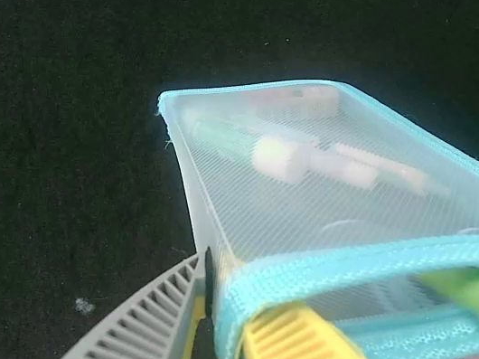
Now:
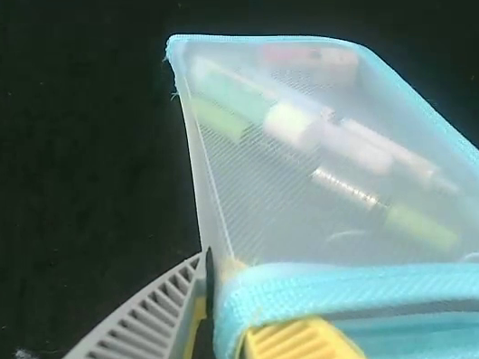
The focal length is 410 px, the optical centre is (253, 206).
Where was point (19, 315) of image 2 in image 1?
[73, 271]
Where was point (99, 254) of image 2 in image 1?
[131, 217]
